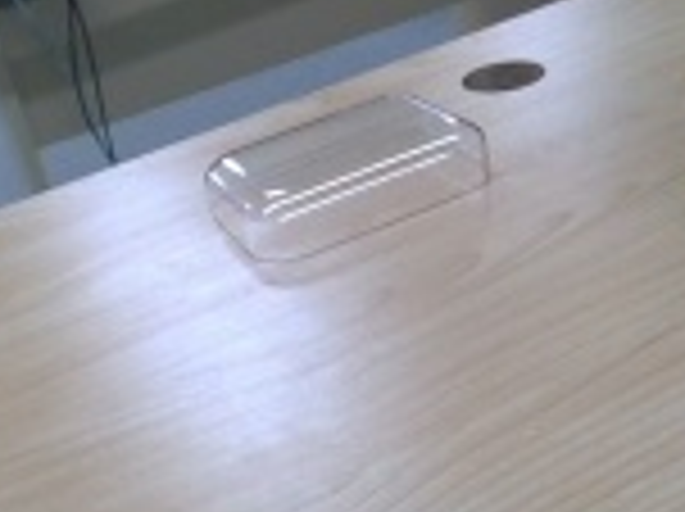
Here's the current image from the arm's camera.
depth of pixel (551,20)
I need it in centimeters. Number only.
70.6
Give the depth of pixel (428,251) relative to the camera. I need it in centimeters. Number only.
45.6
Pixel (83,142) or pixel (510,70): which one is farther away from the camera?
pixel (83,142)
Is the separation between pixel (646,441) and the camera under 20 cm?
nope
